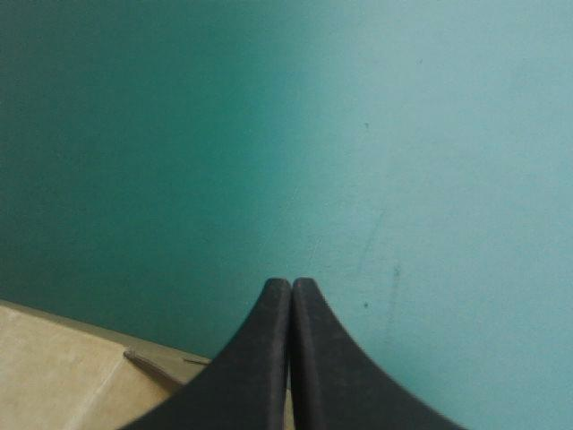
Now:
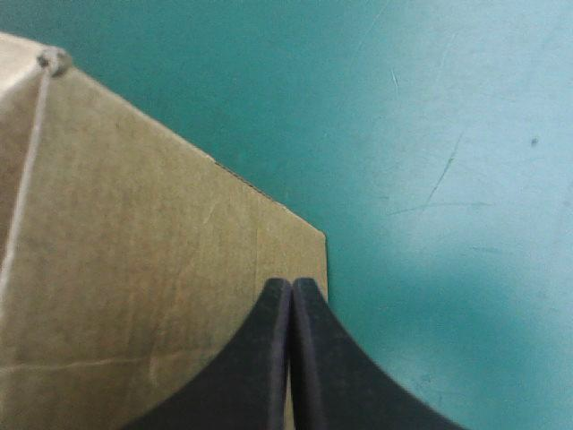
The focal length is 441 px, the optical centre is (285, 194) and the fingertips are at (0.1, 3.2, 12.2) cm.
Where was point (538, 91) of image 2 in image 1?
[365, 276]
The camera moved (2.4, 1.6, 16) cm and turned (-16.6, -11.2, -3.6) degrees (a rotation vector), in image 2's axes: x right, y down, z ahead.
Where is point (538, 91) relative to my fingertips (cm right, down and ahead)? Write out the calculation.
Match in image 1: (365, 276)
Lens distortion: small
With the camera's turn undone = (365, 276) rotated by (16.6, 11.2, 3.6) degrees = (456, 156)
Parallax in x = 456 - 538 = -82 px
Pixels from centre = 456 - 285 = 171 px
Depth = (focal length * move right - pixels from centre * move ahead) / parallax = (441 * 2.4 - 171 * 16) / (-82) = (1058.4 - 2736) / (-82) = -1677.6 / (-82) = 20.5 cm
Right of the camera ~ 11.6 cm
Down from the camera ~ -4.7 cm
Offset = (right, down, depth) - fingertips = (11.6, -4.7, 20.5) - (0.1, 3.2, 12.2) = (11.5, -7.9, 8.3) cm
Would the fingertips close on that exact spot? no
